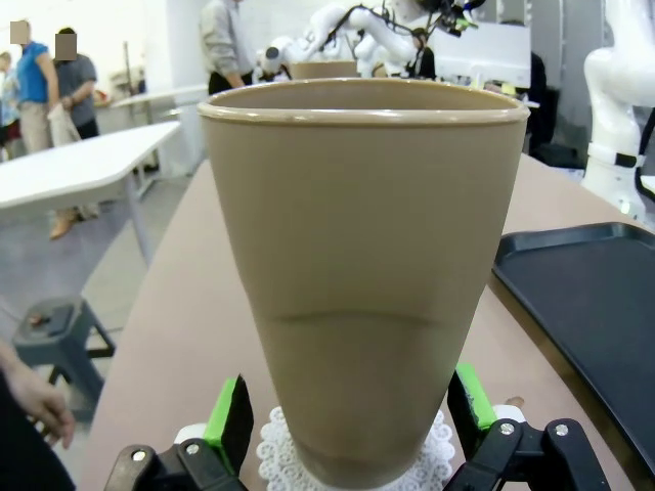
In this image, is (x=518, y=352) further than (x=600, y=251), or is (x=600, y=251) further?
(x=600, y=251)

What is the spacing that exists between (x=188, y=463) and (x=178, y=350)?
0.159 m

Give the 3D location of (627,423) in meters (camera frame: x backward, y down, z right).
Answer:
(-0.147, 0.100, 0.174)

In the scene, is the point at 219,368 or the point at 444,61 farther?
the point at 444,61

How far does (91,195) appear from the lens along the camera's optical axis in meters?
0.684

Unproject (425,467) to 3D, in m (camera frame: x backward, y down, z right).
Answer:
(-0.153, 0.103, 0.047)

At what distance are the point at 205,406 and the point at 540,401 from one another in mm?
192

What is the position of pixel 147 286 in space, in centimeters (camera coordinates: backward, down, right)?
(-29.1, 3.0, -15.2)

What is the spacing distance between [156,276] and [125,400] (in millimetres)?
138

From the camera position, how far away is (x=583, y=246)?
0.323 meters

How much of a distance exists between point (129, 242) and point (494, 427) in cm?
256.9

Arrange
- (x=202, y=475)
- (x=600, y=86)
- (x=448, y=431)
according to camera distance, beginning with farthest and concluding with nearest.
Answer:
(x=600, y=86), (x=448, y=431), (x=202, y=475)

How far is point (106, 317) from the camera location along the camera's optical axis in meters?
1.605

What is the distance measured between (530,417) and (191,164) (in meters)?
3.793

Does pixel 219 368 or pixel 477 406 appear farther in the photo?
pixel 219 368

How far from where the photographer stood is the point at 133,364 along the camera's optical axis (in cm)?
21.5

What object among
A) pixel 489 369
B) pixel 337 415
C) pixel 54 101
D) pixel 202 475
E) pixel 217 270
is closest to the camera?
pixel 202 475

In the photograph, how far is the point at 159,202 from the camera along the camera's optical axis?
283.8cm

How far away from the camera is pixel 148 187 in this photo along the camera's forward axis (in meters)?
3.187

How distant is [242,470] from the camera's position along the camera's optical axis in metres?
0.156

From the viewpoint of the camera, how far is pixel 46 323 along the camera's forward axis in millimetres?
918

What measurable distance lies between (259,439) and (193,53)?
13.239ft

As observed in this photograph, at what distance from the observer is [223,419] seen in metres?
0.103
